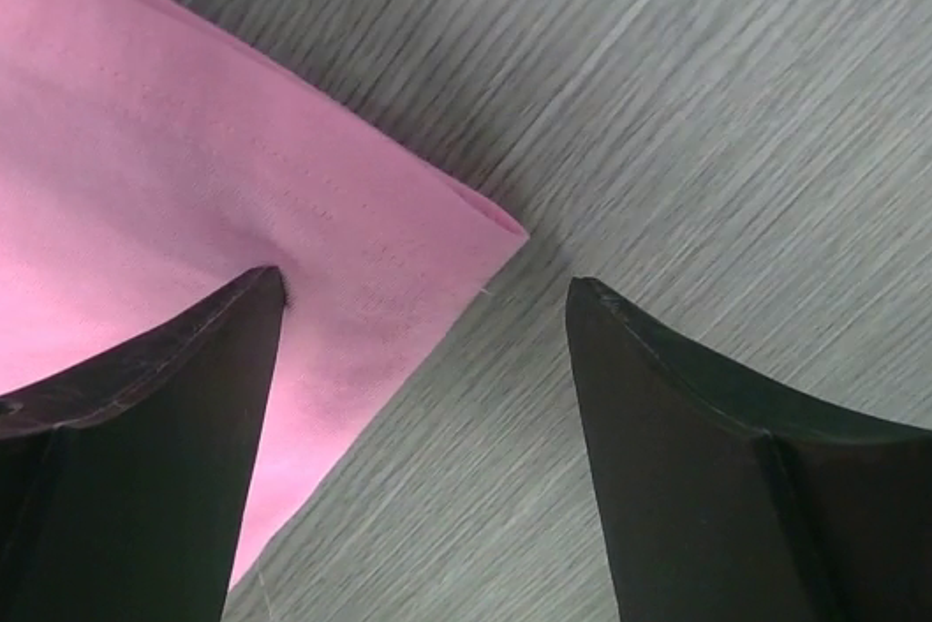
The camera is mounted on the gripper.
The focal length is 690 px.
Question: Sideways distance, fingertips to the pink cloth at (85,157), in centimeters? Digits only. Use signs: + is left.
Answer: 6.7

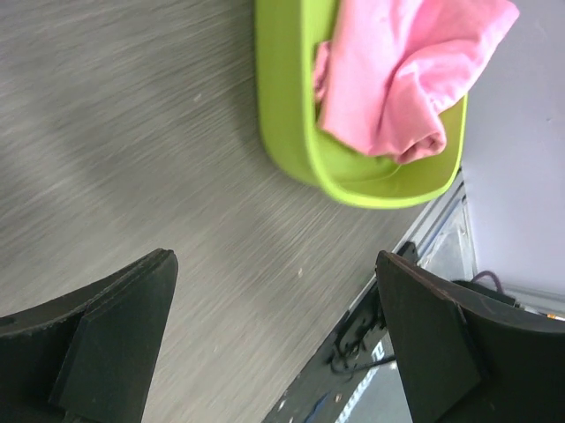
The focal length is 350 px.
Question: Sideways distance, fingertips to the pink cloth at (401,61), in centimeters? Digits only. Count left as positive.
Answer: -14.0

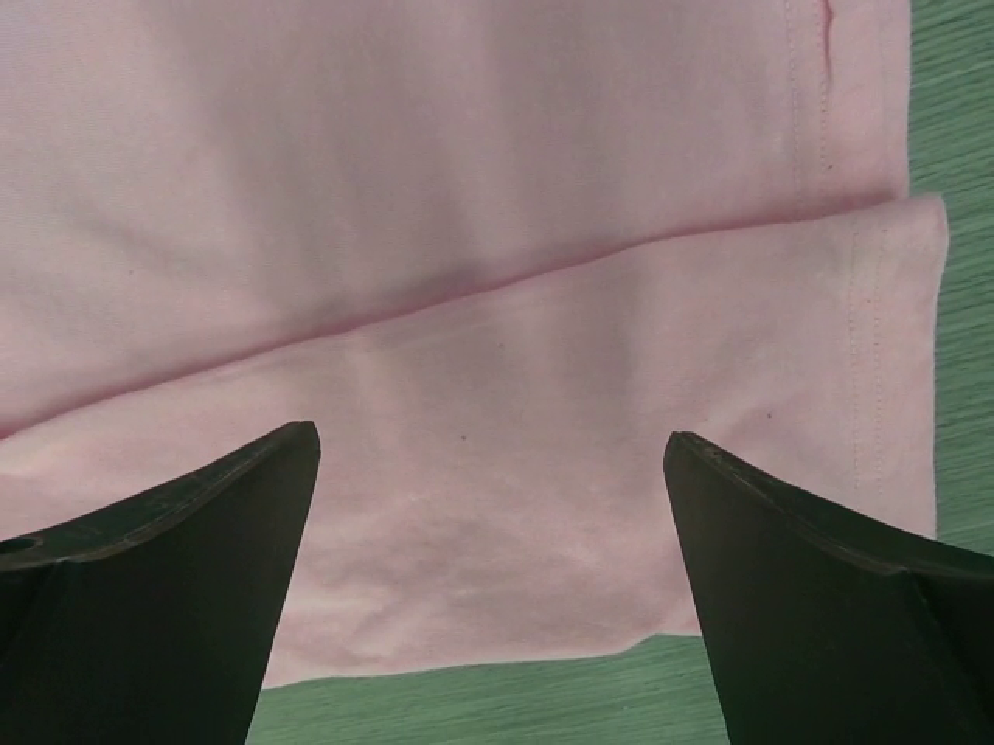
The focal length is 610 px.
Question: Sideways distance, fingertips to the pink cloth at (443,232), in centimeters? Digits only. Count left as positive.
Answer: 1.3

